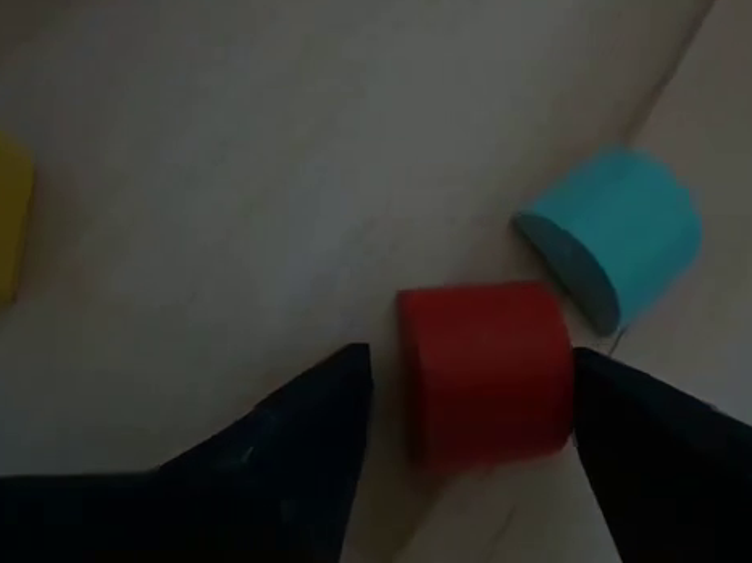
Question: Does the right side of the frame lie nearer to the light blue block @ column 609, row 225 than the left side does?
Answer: yes

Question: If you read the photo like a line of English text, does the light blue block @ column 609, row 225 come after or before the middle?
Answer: after

